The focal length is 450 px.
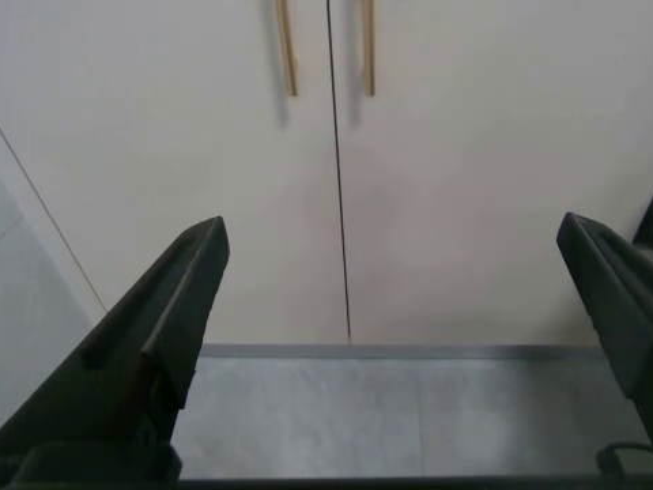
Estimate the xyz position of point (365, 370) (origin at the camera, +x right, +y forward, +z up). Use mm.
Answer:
(80, 901, -255)

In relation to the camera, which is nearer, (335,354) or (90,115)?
(90,115)

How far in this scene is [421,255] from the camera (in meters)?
0.661

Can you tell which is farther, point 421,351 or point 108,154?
point 421,351

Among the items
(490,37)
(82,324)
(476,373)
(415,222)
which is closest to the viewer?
(490,37)

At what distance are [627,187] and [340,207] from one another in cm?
38.2

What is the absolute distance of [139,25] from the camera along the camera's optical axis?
18.72 inches

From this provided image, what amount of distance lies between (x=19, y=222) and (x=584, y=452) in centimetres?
96.7

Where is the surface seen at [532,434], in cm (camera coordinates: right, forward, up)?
(37.8, 78.3, -34.8)

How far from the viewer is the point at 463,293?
70.7 cm

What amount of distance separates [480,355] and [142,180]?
698 millimetres

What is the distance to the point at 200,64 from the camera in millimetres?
497

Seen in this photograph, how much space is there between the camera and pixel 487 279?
2.247 ft

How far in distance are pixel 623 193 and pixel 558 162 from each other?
11.1 centimetres

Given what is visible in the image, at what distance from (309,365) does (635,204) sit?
64.5 cm

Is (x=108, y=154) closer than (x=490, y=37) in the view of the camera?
No

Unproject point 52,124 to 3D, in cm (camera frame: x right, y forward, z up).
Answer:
(-32.3, 55.7, 14.2)

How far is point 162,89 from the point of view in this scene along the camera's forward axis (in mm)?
519

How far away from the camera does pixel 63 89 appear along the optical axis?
527mm

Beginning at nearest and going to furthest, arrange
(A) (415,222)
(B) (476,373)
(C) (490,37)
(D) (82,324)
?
(C) (490,37), (A) (415,222), (D) (82,324), (B) (476,373)

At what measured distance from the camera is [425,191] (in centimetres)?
58.8

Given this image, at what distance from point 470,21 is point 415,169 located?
0.181 meters

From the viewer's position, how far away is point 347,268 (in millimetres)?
692
